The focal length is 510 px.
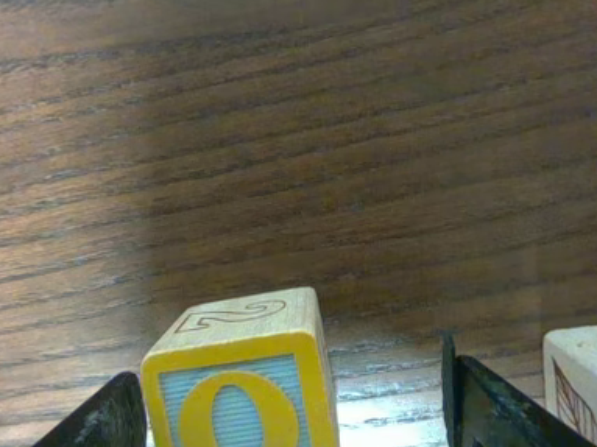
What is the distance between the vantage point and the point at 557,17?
0.104 m

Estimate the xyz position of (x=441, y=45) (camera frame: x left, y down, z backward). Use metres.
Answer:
(-0.029, -0.037, -0.105)

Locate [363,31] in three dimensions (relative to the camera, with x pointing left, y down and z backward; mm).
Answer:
(-13, -40, -105)

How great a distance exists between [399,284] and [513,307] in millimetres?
25

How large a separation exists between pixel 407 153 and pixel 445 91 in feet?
0.049

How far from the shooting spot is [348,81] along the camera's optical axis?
0.106 meters

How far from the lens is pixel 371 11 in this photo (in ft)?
0.344

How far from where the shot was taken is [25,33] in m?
0.107

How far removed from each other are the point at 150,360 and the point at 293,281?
0.038 m

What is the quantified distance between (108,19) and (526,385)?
0.393 ft

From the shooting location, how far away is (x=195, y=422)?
0.081 meters

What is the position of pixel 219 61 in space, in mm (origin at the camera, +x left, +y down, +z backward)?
(17, -34, -107)

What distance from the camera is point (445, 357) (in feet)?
0.358

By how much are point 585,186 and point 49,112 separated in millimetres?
115

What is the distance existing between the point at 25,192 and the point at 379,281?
3.16 inches

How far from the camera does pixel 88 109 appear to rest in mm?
108

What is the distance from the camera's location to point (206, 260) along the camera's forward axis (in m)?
0.111

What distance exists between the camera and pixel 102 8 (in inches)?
4.18
